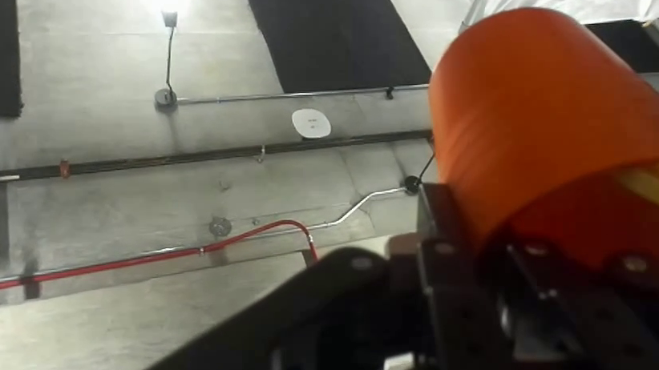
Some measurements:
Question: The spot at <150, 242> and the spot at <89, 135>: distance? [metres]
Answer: 0.70

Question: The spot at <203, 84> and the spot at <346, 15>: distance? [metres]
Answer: 1.33

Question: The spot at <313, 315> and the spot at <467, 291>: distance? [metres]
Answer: 0.03

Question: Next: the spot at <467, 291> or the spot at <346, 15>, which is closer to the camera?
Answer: spot at <467, 291>

